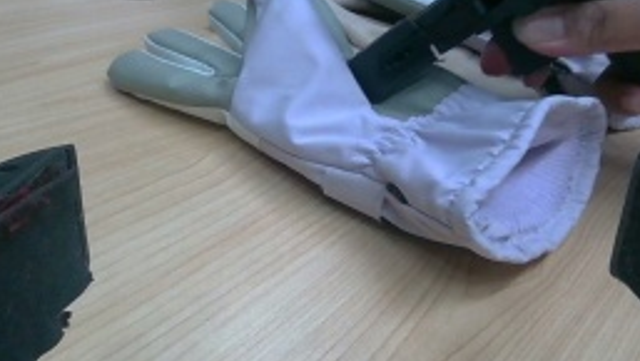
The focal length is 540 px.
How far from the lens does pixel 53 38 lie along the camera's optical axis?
1.170ft

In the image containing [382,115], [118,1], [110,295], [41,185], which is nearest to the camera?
[41,185]

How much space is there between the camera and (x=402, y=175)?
187 mm

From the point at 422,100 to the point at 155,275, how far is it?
13.3cm

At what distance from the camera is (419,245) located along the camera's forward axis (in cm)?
20.9

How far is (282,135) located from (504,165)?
3.49 inches

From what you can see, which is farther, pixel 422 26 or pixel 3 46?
pixel 3 46

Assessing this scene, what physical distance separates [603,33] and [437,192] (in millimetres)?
102

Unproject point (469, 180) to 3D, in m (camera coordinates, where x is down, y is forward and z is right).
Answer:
(0.000, 0.178, 0.048)

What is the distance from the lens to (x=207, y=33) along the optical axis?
390 mm

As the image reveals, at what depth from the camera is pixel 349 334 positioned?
0.558 feet

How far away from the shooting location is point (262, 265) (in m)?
0.192

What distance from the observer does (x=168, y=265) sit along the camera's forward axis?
0.187 metres

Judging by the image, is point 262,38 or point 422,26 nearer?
point 422,26

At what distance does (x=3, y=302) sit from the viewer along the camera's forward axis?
66mm

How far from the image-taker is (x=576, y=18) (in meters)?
0.213

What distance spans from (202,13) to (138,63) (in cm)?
16.6

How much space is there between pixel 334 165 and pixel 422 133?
36 millimetres

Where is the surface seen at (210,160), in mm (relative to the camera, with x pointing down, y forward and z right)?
(-9, 246, -50)

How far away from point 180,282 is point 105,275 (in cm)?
2.5

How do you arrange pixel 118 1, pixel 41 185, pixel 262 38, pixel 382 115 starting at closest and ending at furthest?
pixel 41 185, pixel 382 115, pixel 262 38, pixel 118 1

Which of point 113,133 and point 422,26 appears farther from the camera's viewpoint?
point 113,133

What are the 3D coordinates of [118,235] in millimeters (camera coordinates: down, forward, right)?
(20, 197, -74)
